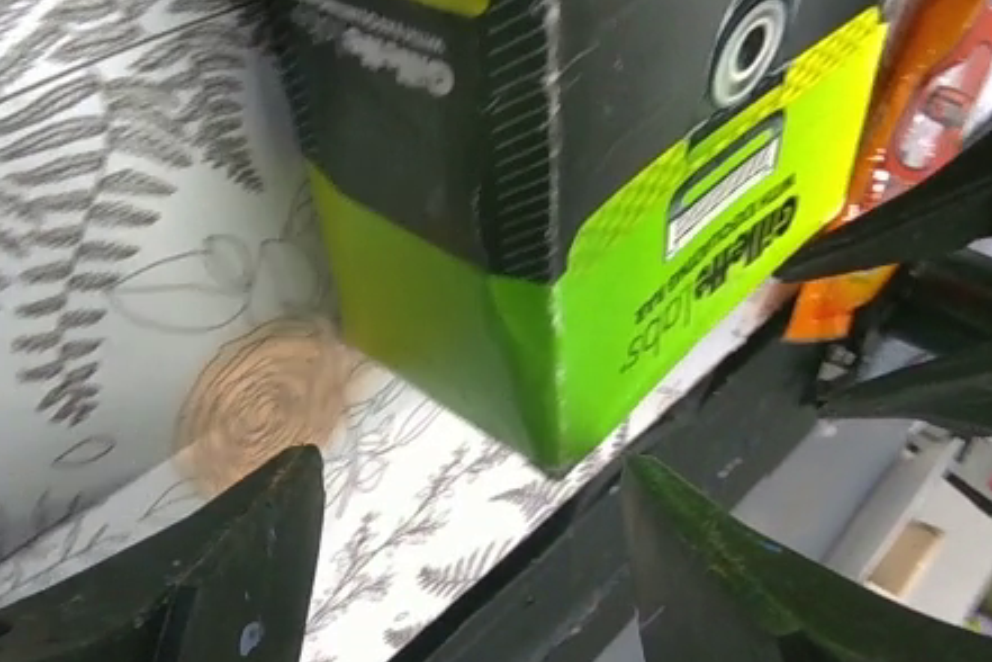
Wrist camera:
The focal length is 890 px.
Quick check: is the gripper on the right side of the box at <576, 41>? True or false?
False

Tell me: right or left, which way does the orange packet at <941, 64> have to move to be centred across the width of the photo?
left

If the orange packet at <941, 64> stays put, does the box at <576, 41> need a nudge closer to the camera or farther from the camera to meet it?
farther

